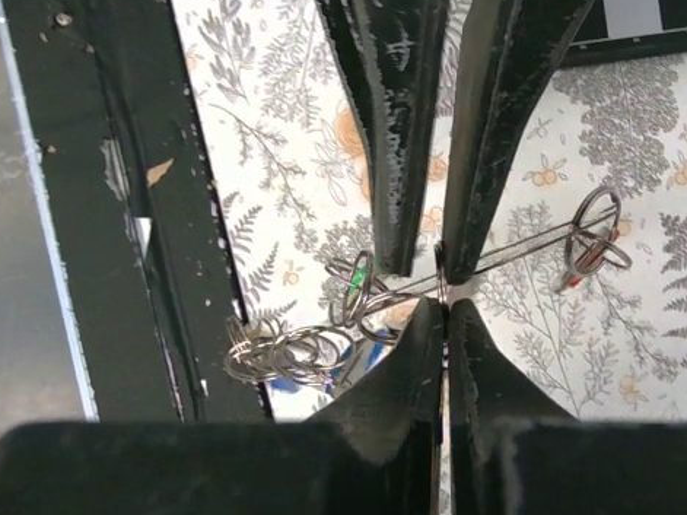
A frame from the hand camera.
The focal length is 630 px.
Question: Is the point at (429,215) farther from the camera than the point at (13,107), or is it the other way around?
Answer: the point at (13,107)

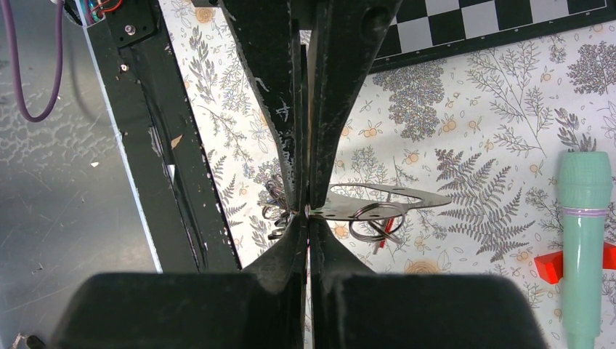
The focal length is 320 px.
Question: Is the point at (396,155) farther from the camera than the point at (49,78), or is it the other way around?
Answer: the point at (49,78)

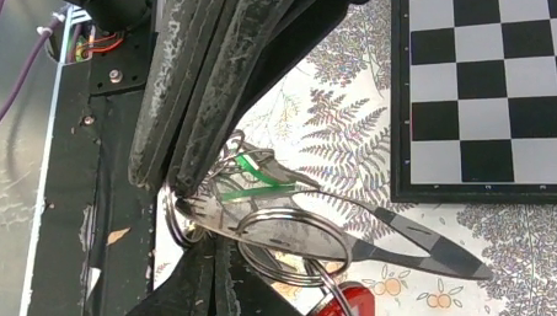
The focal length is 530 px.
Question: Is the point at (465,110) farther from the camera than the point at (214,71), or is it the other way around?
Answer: the point at (465,110)

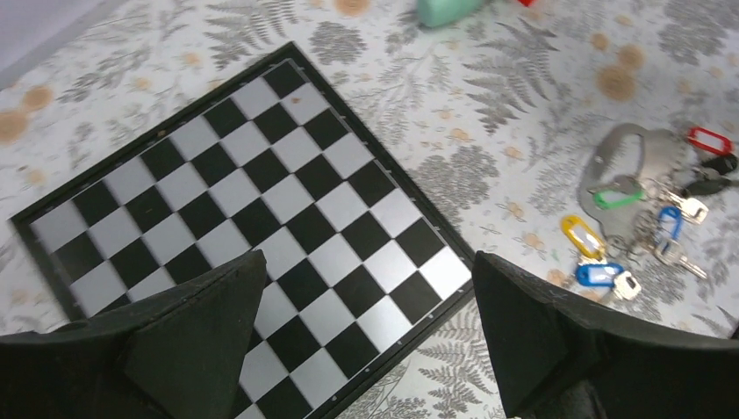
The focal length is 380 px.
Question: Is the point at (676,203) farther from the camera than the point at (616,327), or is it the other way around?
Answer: the point at (676,203)

